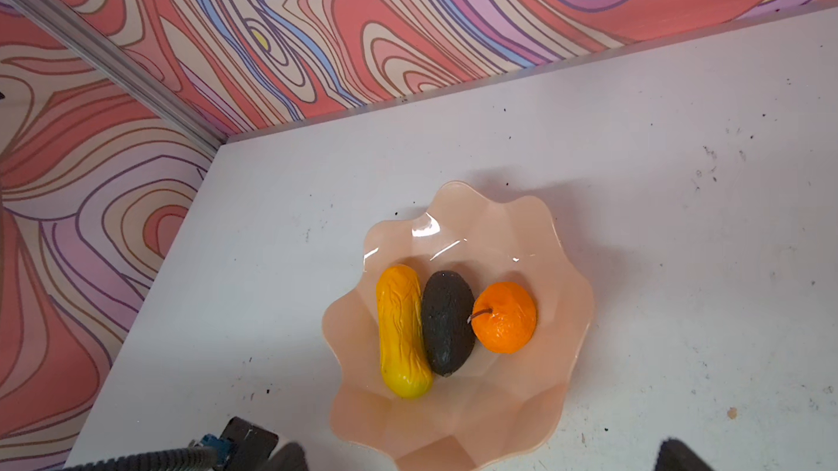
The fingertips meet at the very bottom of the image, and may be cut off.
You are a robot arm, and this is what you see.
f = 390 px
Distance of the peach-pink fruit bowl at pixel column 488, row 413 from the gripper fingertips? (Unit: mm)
254mm
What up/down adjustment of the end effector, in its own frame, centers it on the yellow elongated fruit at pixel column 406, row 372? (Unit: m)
0.164m down
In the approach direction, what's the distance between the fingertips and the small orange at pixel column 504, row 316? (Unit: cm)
20.9cm
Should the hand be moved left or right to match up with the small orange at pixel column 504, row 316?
right
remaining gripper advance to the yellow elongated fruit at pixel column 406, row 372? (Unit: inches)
7.6in
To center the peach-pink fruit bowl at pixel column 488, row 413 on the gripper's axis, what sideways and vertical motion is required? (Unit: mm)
12mm right and 186mm down
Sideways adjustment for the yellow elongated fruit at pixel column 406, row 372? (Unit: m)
0.059m left
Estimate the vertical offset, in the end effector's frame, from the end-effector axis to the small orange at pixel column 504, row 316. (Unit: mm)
120mm down
